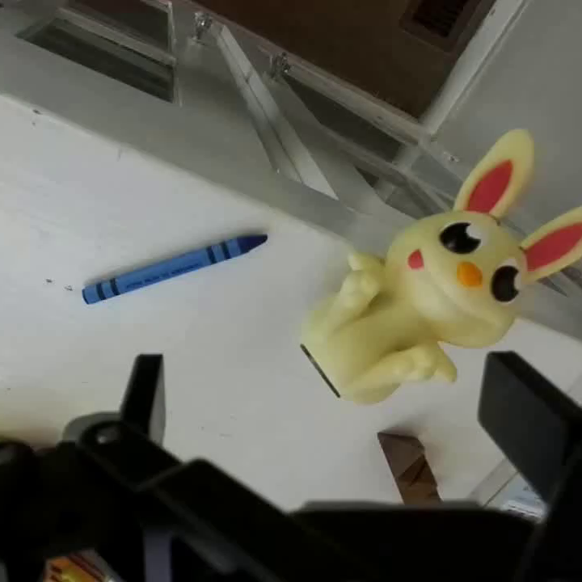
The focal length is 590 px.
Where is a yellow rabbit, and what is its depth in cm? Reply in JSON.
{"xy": [424, 279], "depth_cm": 23.8}
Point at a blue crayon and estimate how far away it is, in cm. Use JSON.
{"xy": [174, 268], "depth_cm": 26.4}
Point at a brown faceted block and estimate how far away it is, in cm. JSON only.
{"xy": [409, 468], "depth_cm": 33.3}
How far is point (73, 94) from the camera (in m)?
0.256
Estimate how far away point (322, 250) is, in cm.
27.0
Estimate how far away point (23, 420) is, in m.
0.310
